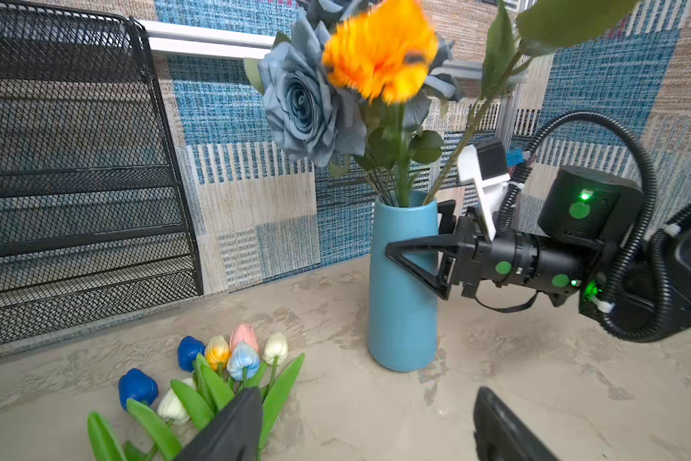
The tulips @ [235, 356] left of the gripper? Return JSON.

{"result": true}

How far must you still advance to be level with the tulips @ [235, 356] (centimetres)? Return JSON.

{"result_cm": 19.0}

